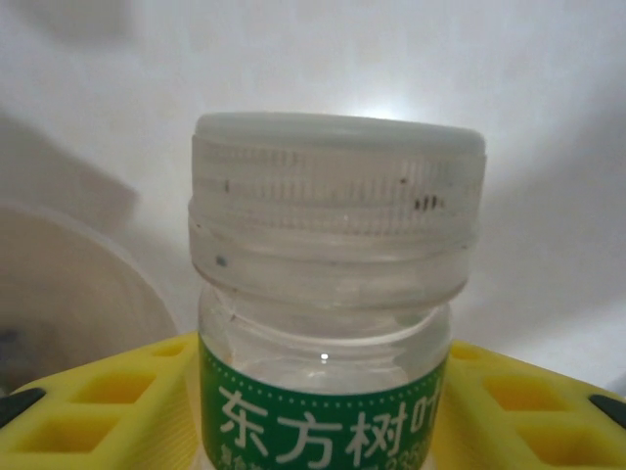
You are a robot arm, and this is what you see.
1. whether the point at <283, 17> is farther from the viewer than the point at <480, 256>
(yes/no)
No
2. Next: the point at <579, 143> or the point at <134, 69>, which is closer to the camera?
The point at <134, 69> is closer to the camera.
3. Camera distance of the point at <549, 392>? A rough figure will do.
7 cm or so.
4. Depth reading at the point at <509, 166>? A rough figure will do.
Estimated at 42 cm.
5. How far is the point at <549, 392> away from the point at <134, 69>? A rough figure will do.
37 cm
